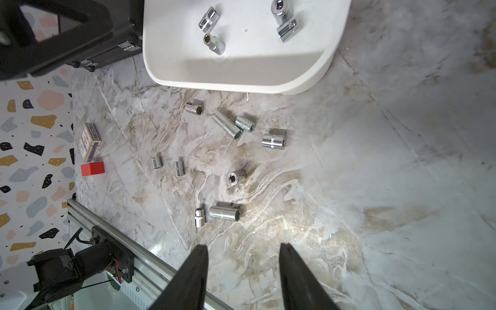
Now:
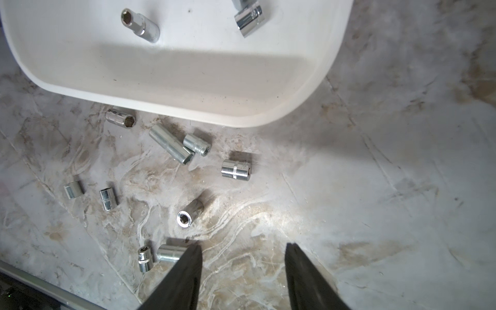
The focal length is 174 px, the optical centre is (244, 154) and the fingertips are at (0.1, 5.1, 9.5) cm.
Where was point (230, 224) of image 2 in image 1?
[267, 190]
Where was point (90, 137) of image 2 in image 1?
[171, 125]
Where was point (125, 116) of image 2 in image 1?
[197, 106]
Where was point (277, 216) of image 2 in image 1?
[306, 183]
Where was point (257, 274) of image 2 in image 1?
[287, 236]
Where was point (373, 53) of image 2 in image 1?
[388, 41]
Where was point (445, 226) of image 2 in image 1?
[473, 190]
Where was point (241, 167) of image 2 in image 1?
[277, 139]
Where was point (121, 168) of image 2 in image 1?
[189, 145]
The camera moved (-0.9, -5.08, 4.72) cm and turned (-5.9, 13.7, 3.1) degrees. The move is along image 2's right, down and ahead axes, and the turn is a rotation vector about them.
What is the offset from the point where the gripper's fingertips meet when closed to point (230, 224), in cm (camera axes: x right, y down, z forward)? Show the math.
Match in image 1: (267, 190)
Lens distortion: small
Without the rotation = (267, 190) rotated by (5.9, -13.7, -3.1) degrees = (227, 171)
Shift in y = 171 - 224 = -53 px
Pixels from centre = 171 - 154 = 17 px
Depth = (focal length * move down - pixels from centre * move ahead) / shift = (174 * (-5.08) - 17 * 4.72) / (-53) = (-883.92 - 80.24) / (-53) = -964.16 / (-53) = 18.2 cm
Right of the camera ~ -1.4 cm
Down from the camera ~ 6.9 cm
Offset = (right, down, depth) - fingertips = (-1.4, 6.9, 18.2) - (0.1, 5.1, 9.5) = (-1.5, 1.8, 8.7) cm
Between the fingers? no
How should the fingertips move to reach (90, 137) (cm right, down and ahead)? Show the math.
Match in image 1: (171, 125)
Lens distortion: small, but non-square pixels can throw off triangulation
Depth ~ 22.2 cm
Right of the camera ~ -19.7 cm
Down from the camera ~ -1.9 cm
Offset = (right, down, depth) - fingertips = (-19.7, -1.9, 22.2) - (0.1, 5.1, 9.5) = (-19.8, -7.0, 12.7) cm
Between the fingers? no
